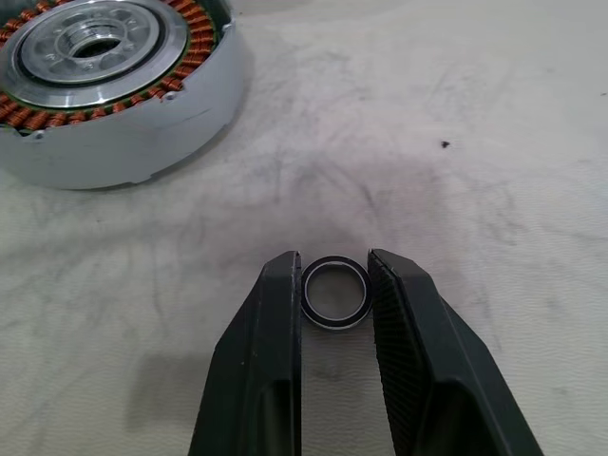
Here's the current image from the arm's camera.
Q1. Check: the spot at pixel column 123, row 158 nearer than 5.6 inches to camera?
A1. Yes.

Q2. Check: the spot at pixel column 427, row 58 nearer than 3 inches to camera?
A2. No.

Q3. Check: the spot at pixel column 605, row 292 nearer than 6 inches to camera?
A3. Yes.

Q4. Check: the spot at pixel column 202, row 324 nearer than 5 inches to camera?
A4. Yes.

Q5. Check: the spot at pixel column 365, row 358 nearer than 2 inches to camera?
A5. No.

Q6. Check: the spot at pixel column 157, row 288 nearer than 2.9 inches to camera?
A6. No.

